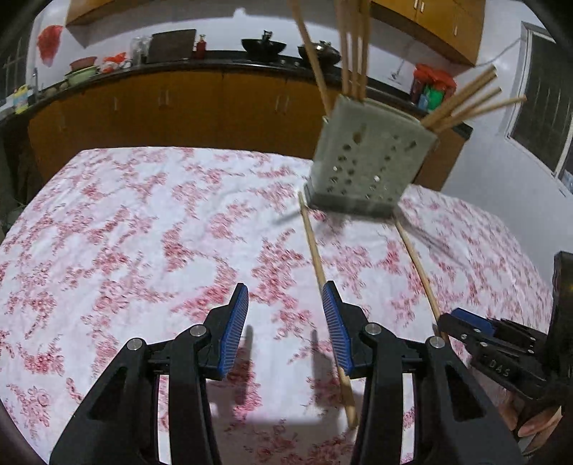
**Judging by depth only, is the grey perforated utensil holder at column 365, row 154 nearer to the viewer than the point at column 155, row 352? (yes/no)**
no

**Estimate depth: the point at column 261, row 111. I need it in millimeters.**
about 1212mm

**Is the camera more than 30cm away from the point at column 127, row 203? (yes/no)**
no

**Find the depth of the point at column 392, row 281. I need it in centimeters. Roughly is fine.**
about 21cm

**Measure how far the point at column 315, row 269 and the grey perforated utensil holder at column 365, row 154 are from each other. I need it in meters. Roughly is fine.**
about 0.14m

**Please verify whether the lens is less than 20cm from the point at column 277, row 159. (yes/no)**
no

